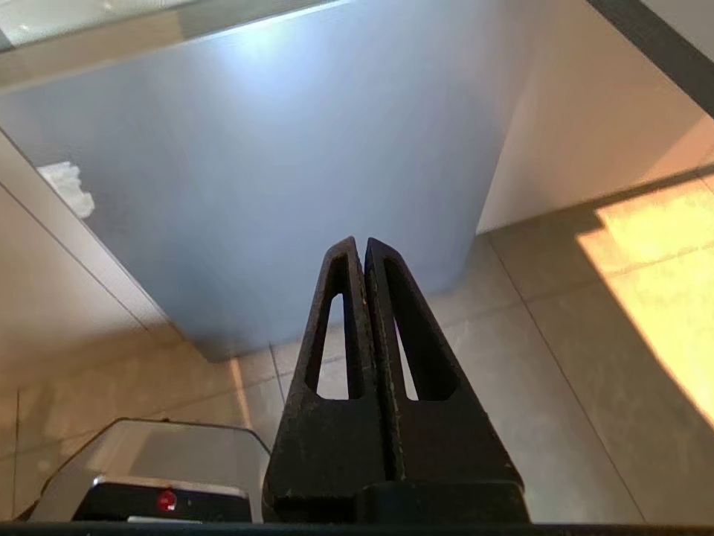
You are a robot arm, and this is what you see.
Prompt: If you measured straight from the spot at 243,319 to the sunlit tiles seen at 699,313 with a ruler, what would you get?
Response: 103.6 cm

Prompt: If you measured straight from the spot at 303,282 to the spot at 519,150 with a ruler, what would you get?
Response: 46.2 cm

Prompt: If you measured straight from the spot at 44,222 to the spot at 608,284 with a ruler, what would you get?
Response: 119.8 cm

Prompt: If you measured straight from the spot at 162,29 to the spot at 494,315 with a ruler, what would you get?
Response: 94.4 cm

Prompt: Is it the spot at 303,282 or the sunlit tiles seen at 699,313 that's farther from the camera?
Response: the sunlit tiles seen at 699,313

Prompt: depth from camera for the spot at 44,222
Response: 70.5 cm

